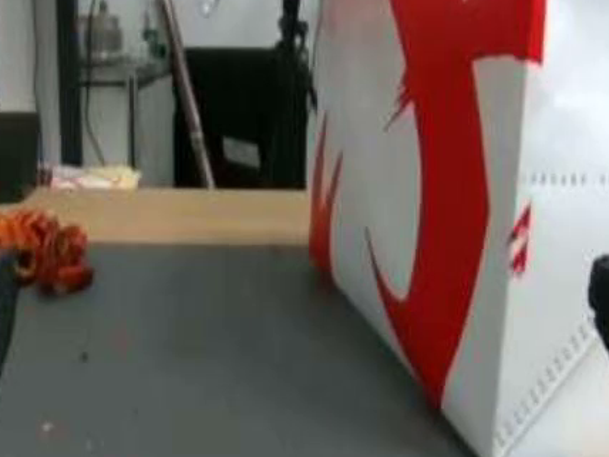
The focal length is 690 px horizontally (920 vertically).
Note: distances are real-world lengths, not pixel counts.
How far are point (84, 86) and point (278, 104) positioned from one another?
90.8cm

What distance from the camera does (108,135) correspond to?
6.043 feet

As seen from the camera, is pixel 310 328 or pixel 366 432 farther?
pixel 310 328

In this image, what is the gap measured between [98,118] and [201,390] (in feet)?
5.157

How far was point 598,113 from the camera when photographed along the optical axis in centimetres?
28.5

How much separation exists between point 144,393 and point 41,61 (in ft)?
3.533

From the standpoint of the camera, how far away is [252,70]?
2.695 metres

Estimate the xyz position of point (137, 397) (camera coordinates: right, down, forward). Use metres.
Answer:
(-0.086, 0.065, 0.347)

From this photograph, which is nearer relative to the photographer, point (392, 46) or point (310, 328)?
point (392, 46)

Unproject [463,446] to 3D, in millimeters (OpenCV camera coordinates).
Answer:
(72, 74, 319)

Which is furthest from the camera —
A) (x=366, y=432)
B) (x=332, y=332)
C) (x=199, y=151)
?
(x=199, y=151)

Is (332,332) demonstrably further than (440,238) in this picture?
Yes

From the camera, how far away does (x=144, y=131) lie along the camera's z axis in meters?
2.196

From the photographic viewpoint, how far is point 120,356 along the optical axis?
38.8 cm

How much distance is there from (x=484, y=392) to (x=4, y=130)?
59.6 cm

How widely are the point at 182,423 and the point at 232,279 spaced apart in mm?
199

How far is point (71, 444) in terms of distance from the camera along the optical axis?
0.996 feet

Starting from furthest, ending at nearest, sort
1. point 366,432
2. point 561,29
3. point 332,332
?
point 332,332
point 366,432
point 561,29

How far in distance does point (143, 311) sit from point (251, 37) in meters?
2.468

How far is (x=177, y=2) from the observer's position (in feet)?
9.100

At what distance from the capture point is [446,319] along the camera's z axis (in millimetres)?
328

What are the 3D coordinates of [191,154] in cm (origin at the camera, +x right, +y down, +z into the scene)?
(-44.7, -21.7, 268.1)

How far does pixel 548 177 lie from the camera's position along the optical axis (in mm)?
283
